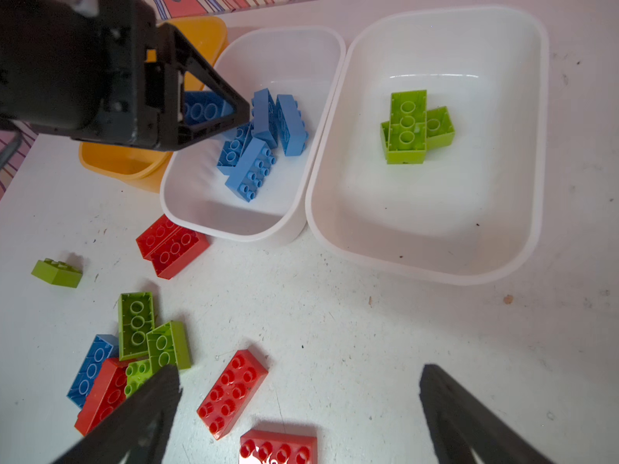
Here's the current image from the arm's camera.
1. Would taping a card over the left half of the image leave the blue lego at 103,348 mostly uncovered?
No
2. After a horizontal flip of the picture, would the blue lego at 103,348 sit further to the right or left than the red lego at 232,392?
Right
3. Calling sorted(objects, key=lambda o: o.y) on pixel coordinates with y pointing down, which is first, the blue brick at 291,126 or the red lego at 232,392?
The blue brick
